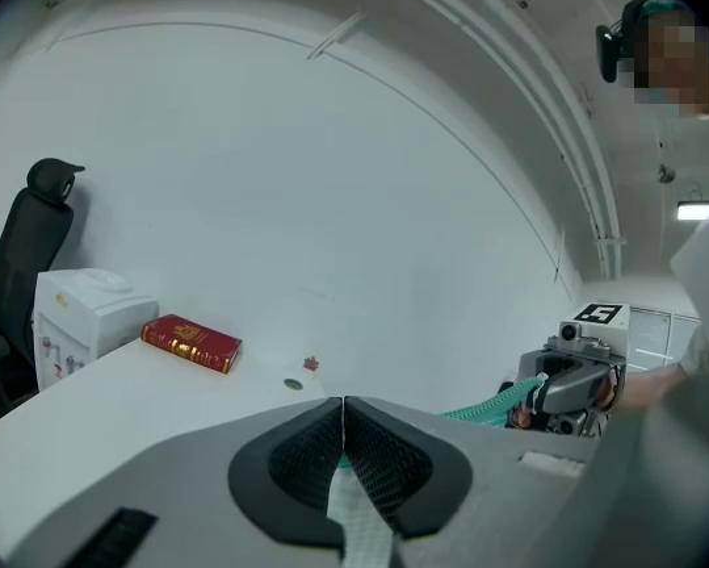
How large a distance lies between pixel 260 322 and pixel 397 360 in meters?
0.607

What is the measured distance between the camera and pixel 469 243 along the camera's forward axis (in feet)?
3.304

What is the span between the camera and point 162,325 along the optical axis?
0.440m

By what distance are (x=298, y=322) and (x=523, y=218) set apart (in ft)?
5.722

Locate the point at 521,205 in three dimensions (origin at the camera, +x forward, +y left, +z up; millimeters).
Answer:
(1255, -1306, 625)

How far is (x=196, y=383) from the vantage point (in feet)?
1.199

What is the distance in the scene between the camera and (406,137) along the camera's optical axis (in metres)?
0.849

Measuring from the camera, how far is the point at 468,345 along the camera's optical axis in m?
1.039

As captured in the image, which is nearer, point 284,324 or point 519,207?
point 284,324

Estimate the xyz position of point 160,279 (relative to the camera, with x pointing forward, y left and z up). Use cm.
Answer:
(52.2, 67.4, 2.7)

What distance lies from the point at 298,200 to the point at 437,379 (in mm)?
1085

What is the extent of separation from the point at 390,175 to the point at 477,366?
3.938 feet

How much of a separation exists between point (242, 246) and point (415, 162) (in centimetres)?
85.5

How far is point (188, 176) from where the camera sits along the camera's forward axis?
0.540m

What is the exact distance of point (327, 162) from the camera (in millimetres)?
718

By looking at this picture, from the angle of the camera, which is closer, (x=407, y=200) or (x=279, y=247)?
(x=279, y=247)

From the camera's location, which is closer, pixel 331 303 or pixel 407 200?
pixel 331 303

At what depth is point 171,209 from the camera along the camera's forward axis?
526 mm

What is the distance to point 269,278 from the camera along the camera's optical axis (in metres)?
0.660

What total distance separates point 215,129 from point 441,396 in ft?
5.464

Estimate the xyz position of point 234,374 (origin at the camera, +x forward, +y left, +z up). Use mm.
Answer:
(493, 353, -263)
